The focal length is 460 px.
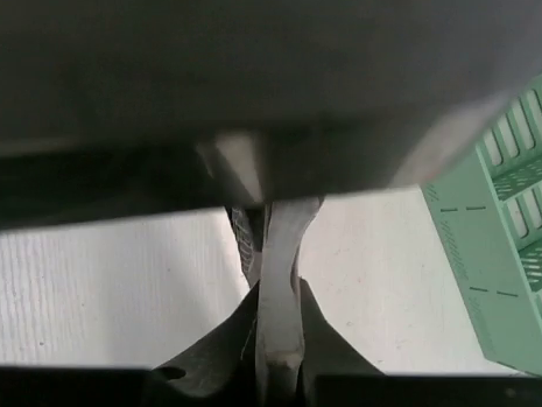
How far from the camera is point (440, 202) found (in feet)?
1.333

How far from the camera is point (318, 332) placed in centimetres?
8.9

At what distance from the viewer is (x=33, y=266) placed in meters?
0.336

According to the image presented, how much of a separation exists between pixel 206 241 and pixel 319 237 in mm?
97

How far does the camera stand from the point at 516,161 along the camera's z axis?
1.492 feet

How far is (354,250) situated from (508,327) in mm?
154

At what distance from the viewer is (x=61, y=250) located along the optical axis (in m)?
0.342

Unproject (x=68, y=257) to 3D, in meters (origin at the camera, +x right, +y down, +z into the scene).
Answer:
(-0.149, 0.040, 0.343)

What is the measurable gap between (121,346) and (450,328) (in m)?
0.299

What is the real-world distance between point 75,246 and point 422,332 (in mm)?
312

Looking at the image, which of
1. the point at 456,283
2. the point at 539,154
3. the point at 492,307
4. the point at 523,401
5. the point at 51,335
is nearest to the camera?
the point at 523,401

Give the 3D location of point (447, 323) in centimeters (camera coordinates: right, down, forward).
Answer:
(17.1, 11.7, 42.7)

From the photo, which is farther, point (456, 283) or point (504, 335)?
point (456, 283)

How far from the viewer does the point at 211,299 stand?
36.9cm

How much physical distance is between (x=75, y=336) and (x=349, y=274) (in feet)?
0.740

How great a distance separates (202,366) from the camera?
0.071 meters

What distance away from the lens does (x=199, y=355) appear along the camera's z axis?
79 mm

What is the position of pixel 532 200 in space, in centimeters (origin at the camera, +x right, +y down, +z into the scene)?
(27.2, -0.4, 45.8)

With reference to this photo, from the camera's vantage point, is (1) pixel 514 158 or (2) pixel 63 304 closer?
(2) pixel 63 304

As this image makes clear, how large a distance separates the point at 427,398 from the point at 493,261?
38.4cm

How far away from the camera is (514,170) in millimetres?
449

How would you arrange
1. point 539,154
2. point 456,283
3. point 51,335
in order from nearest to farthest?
1. point 51,335
2. point 456,283
3. point 539,154

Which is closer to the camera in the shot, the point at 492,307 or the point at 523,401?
the point at 523,401
